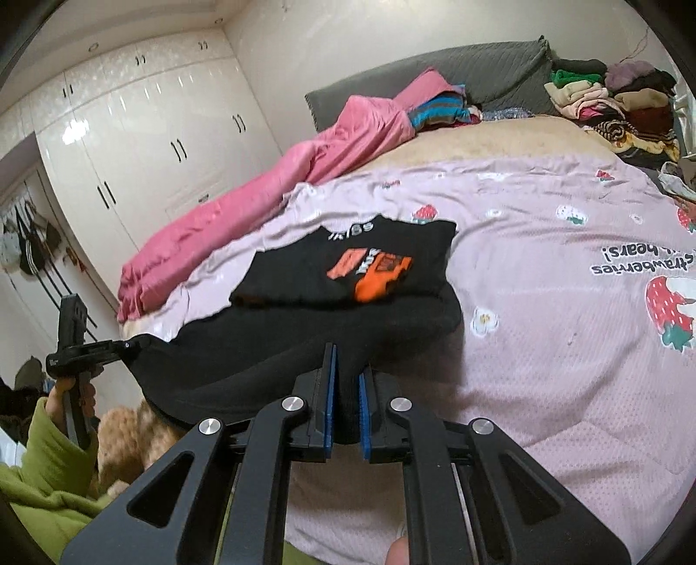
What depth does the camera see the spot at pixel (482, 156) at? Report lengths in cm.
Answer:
The camera is 73 cm from the spot at pixel (482, 156).
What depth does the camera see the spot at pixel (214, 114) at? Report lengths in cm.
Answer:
The camera is 203 cm from the spot at pixel (214, 114).
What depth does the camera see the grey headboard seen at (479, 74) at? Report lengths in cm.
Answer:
The camera is 127 cm from the grey headboard seen at (479, 74).
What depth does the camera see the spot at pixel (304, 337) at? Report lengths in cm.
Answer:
The camera is 32 cm from the spot at pixel (304, 337).
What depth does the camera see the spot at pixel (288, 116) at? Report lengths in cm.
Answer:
The camera is 243 cm from the spot at pixel (288, 116).
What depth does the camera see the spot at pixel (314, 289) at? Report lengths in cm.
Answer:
The camera is 38 cm from the spot at pixel (314, 289).
